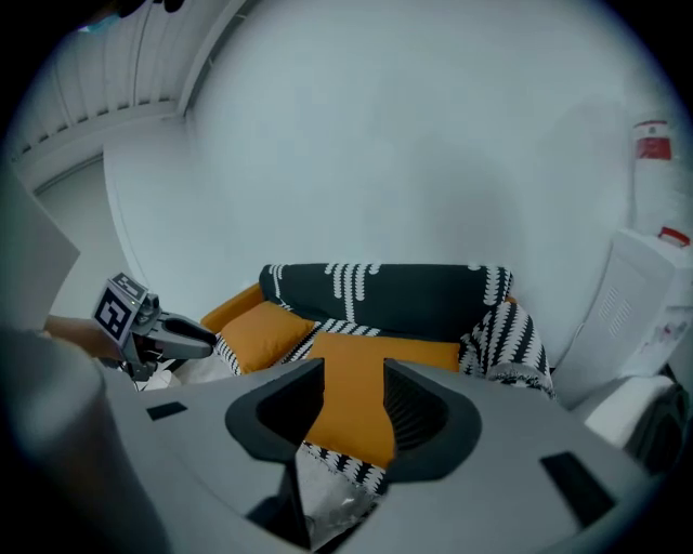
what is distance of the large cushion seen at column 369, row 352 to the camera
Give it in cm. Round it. The camera is 46 cm from the large cushion seen at column 369, row 352.
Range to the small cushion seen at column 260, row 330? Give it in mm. 709 mm, roughly.
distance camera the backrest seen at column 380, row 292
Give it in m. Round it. The backrest seen at column 380, row 292 sits about 0.69 m away.
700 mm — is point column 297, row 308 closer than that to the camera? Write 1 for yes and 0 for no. 0
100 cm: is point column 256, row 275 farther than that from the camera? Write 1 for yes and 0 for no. 1
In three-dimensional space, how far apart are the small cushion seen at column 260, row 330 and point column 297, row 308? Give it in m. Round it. approx 0.37 m
